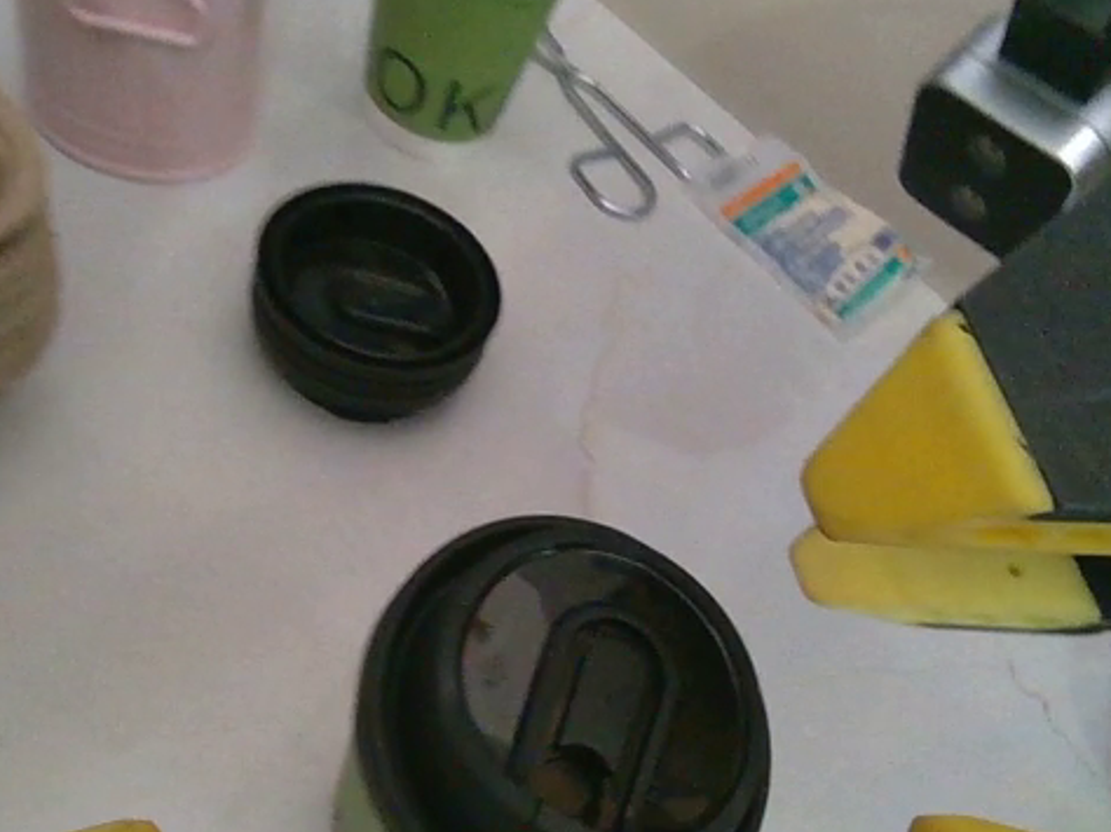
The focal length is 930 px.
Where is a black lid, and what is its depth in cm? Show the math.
Position in the image: (373, 291)
Edge pixels: (254, 303), (498, 303)
Apparent span = 498 - 254 = 244 px
Real span: about 8.8 cm
Depth = focal length * real span / apparent span = 930 * 8.8 / 244 = 33.5 cm
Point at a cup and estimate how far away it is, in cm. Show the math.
Position in the image: (139, 50)
Edge pixels: (26, 71), (261, 71)
Apparent span = 261 - 26 = 235 px
Real span: about 8.6 cm
Depth = focal length * real span / apparent span = 930 * 8.6 / 235 = 34.0 cm
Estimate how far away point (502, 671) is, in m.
0.17
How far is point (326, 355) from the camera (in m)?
0.31
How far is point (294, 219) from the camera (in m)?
0.33
